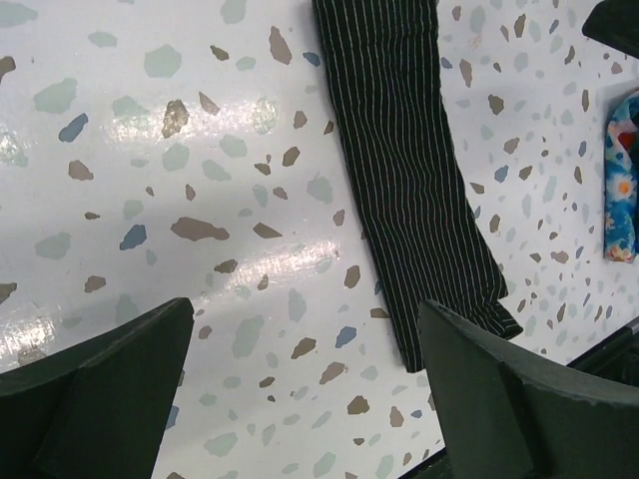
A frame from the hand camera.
**For the longest reach from an image edge to the striped fabric at (431, 253), should the arm enter from the right or left edge?**
Left

**Which side edge of the image is the striped fabric at (431, 253) close to, left or right?**
Right

